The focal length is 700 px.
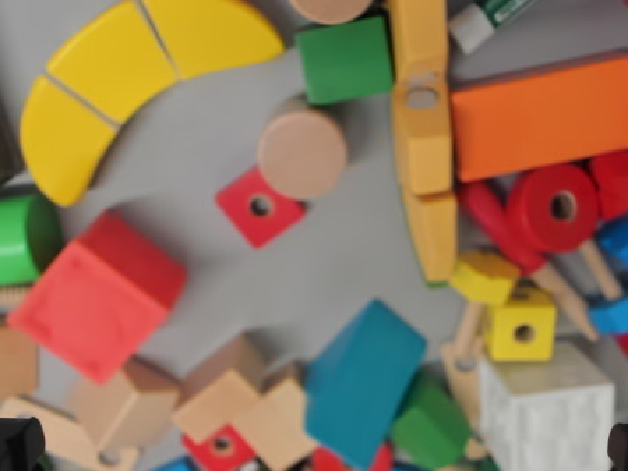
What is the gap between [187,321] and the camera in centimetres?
40.3

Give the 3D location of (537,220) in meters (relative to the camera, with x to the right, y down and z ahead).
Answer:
(0.112, -0.007, 0.349)

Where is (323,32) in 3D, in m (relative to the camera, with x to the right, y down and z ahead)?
(0.004, -0.092, 0.324)

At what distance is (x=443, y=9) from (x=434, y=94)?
0.145 ft

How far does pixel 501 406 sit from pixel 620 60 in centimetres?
18.5

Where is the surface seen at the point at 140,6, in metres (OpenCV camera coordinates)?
(-0.076, -0.101, 0.320)

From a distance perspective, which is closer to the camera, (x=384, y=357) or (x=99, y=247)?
(x=99, y=247)

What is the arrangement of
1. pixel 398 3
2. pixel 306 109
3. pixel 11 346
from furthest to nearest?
pixel 11 346 > pixel 306 109 > pixel 398 3

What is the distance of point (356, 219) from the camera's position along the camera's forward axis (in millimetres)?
383

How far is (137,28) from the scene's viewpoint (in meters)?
0.322

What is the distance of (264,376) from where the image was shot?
413 mm

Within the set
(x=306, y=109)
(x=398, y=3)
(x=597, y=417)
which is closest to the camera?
(x=398, y=3)

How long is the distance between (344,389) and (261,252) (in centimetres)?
8.7

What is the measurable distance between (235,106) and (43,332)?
5.69 inches

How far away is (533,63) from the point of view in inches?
14.02

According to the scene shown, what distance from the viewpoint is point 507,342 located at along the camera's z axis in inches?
14.43

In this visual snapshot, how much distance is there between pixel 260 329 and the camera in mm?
404

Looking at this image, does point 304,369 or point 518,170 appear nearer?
point 518,170

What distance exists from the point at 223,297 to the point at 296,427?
0.084m

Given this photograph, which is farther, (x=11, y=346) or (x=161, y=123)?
(x=11, y=346)

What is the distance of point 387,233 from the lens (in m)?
0.384

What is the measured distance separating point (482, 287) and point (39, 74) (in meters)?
0.245

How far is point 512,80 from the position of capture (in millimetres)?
343
